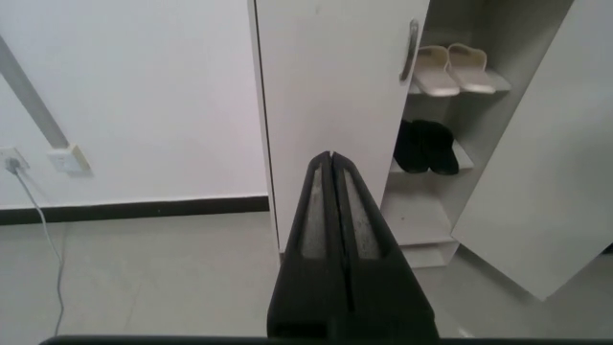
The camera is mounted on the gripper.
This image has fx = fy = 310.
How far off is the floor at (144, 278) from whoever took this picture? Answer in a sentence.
In camera coordinates, the floor at (144, 278) has a depth of 0.89 metres.

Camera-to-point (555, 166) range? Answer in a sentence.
The distance between the camera and point (555, 166) comes out to 0.56 metres.

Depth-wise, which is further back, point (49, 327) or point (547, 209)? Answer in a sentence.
For point (49, 327) versus point (547, 209), the deeper object is point (49, 327).

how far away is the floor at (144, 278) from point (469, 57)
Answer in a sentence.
The floor at (144, 278) lies at a distance from point (469, 57) of about 0.99 metres.

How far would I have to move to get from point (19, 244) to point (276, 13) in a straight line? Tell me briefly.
Straight-line distance, point (19, 244) to point (276, 13): 1.09 metres.

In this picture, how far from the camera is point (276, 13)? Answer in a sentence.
The distance between the lens and point (276, 13) is 0.41 metres.

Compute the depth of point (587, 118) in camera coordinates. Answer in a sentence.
The depth of point (587, 118) is 0.49 metres.

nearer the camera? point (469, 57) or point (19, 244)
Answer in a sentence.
From the camera's viewpoint, the closer of point (469, 57) and point (19, 244) is point (469, 57).

